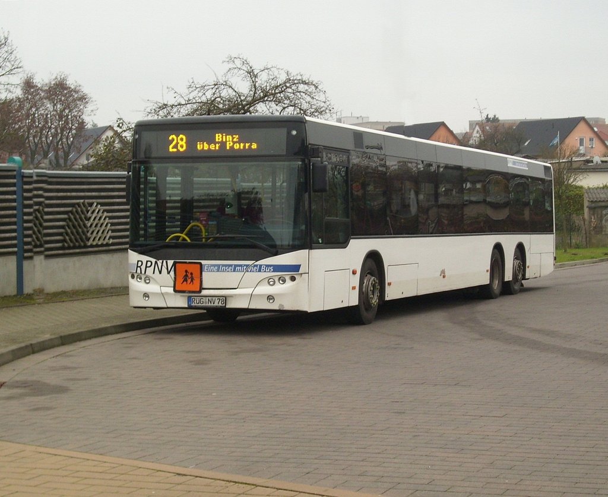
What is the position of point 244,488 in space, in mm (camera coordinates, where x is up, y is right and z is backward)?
(-1357, -337, -5797)

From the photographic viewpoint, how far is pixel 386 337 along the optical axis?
13.7m

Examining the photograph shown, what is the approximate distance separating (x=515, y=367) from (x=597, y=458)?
4.22m

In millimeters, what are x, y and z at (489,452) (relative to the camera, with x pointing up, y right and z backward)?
(-1356, 1231, -6816)

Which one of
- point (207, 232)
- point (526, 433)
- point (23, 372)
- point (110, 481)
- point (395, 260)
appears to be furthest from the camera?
point (395, 260)

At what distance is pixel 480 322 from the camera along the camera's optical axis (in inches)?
624

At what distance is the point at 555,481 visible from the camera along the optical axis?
6070mm

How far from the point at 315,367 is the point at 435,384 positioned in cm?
162

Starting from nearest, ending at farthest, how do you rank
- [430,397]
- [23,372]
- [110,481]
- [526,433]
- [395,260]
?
[110,481]
[526,433]
[430,397]
[23,372]
[395,260]

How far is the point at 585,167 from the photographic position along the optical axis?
74.8 meters

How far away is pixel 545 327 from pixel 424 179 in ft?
12.3

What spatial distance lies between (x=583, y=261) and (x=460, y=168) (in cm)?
1864

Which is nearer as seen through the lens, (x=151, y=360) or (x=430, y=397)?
(x=430, y=397)

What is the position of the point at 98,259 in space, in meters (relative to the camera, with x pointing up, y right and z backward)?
(-0.21, -4.01, -20.00)

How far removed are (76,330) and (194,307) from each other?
1.57 meters

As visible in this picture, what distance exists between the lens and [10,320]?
14.6 meters

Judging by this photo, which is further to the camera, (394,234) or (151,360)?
(394,234)

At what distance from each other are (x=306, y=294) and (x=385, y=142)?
3602 millimetres

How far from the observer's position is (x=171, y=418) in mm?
8039

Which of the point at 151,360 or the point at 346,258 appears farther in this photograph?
the point at 346,258

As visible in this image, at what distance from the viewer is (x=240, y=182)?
13.6 m

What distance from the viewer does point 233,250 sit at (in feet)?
44.2

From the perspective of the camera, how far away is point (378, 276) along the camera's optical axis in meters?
15.8
